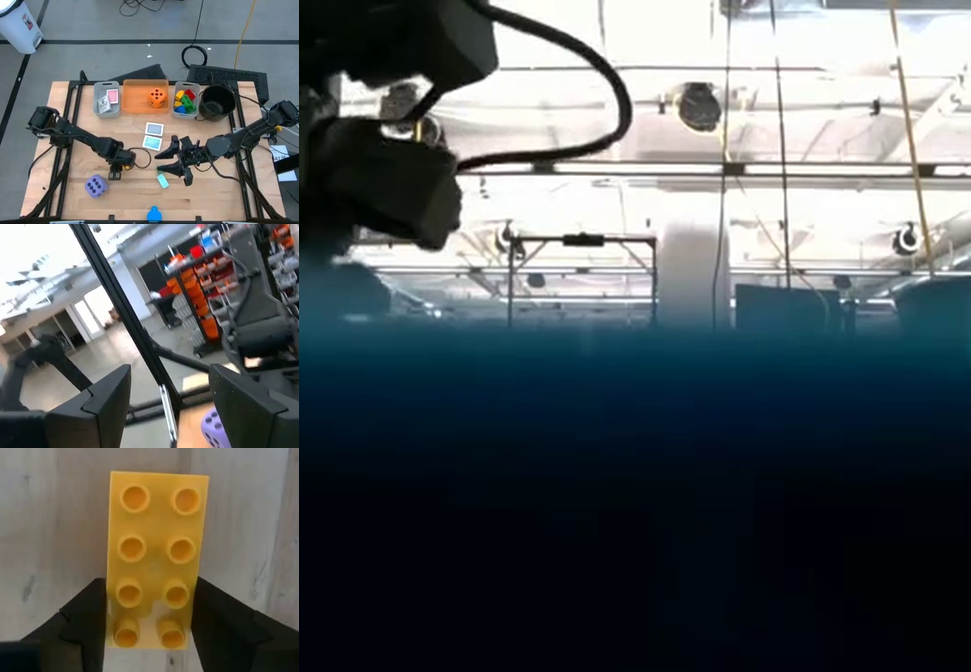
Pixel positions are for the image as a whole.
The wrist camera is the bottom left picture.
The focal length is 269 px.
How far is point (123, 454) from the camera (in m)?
0.10
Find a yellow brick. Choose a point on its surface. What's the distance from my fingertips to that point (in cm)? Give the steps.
Where the fingertips would meet: at (147, 586), depth ≈ 11.0 cm
Yellow brick: at (155, 570), depth ≈ 8.9 cm
Forward = object depth - fingertip depth = 8.9 - 11.0 = -2.1 cm
Right of the fingertips ≈ 0.1 cm
Down from the fingertips ≈ -0.9 cm
Distance = √(forward² + right² + down²) = √((-2.1)² + 0.1² + (-0.9)²) = 2.3 cm
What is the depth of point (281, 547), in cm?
11.9
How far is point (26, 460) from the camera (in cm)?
9.9
